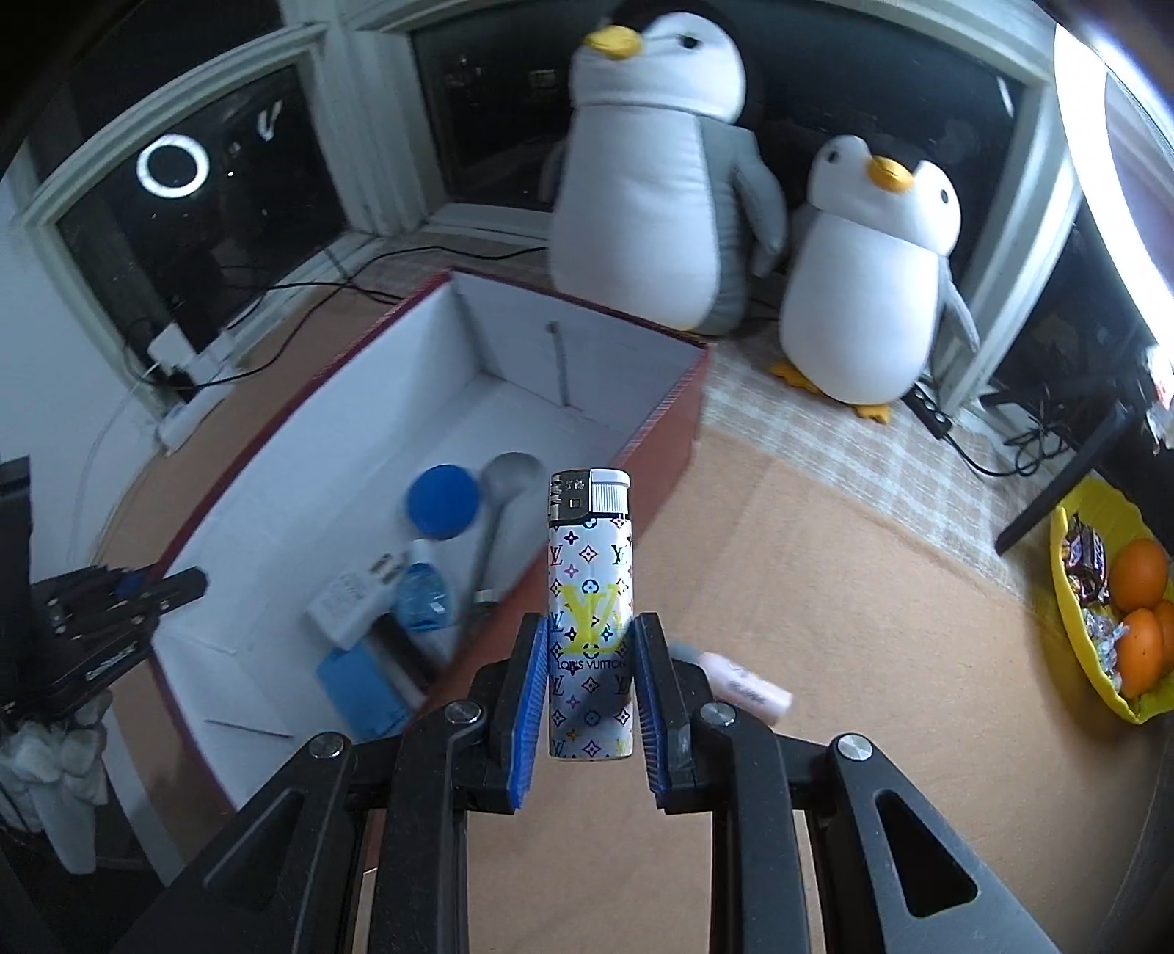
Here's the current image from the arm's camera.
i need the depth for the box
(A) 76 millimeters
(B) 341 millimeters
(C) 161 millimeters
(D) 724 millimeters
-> B
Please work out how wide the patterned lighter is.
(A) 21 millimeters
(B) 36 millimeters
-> A
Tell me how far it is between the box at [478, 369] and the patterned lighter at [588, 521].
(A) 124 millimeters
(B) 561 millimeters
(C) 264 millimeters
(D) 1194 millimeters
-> C
